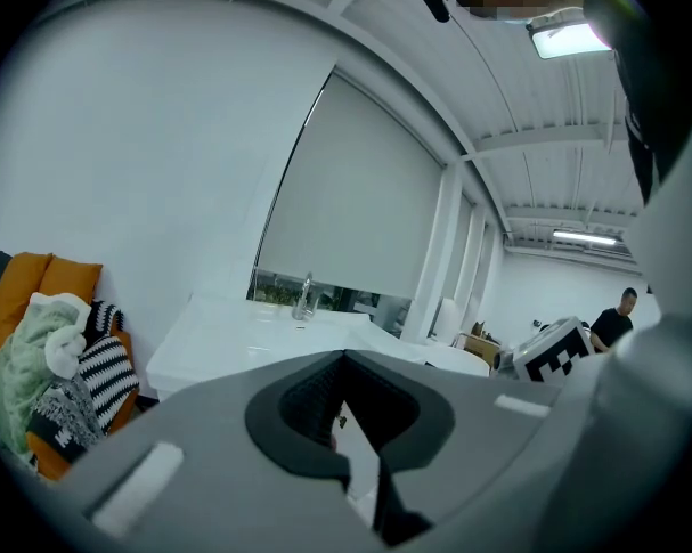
From the camera, how far is the point at (192, 205)? (in centimeters) A rough figure will do. Reply in plain English.
The point at (192, 205) has a depth from the camera of 54 centimeters.
From the camera, how far is the sink near (269, 333)? (in centimeters) A rough figure will do. Reply in plain English.
The sink near (269, 333) has a depth from the camera of 66 centimeters.
From the camera, how far is the point at (485, 299)? (in centimeters) A rough figure will do. Reply in plain English.
The point at (485, 299) has a depth from the camera of 291 centimeters.
From the camera, how far is the point at (295, 130)? (in centimeters) A rough figure will do. Reply in plain English.
The point at (295, 130) has a depth from the camera of 69 centimeters.
From the camera, how far is the point at (197, 261)? (in centimeters) A rough figure will do. Reply in plain English.
The point at (197, 261) has a depth from the camera of 60 centimeters.
From the camera, how far is the point at (415, 206)? (in centimeters) A rough figure will do. Reply in plain English.
The point at (415, 206) has a depth from the camera of 152 centimeters.
What's the camera's distance to the point at (490, 198)? (in centimeters) A rough figure will do. Reply in plain English.
In this image, the depth of the point at (490, 198) is roughly 226 centimeters.
Tell me the distance between the camera and the point at (426, 305). (in centimeters) A rough figure will do. Reply in plain English.
The point at (426, 305) sits 171 centimeters from the camera.
